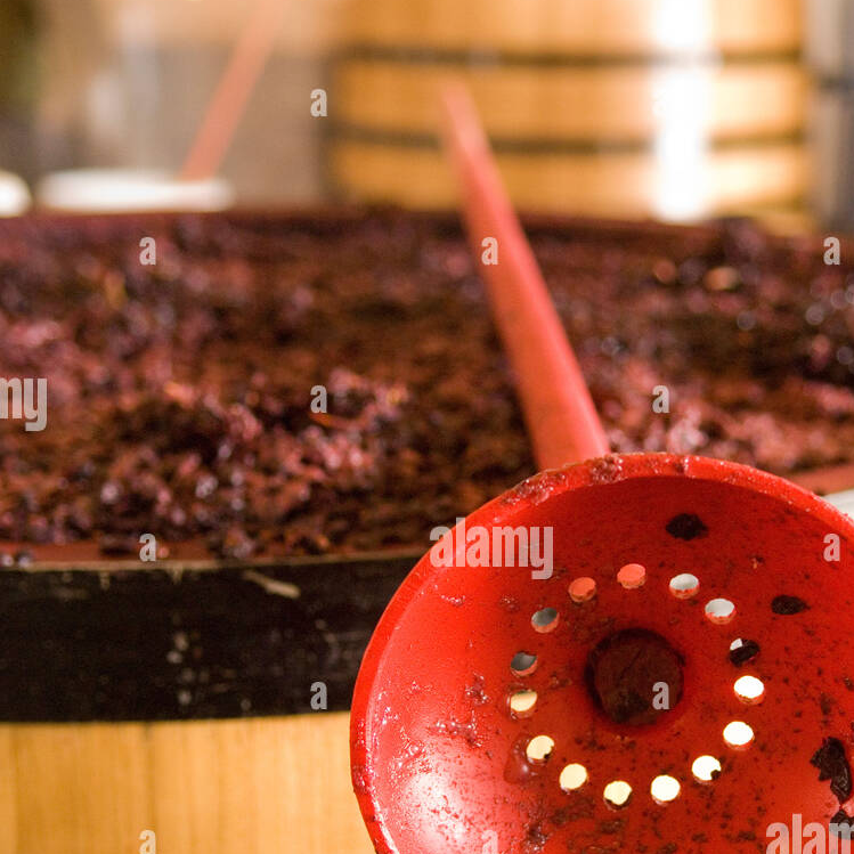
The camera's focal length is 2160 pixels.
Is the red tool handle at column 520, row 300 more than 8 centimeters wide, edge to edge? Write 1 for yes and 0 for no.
0
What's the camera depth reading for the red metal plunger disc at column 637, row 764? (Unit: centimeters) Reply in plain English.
The red metal plunger disc at column 637, row 764 sits about 103.9 centimeters away.
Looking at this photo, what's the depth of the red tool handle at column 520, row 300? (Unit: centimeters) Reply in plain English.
Depth: 129.0 centimeters.
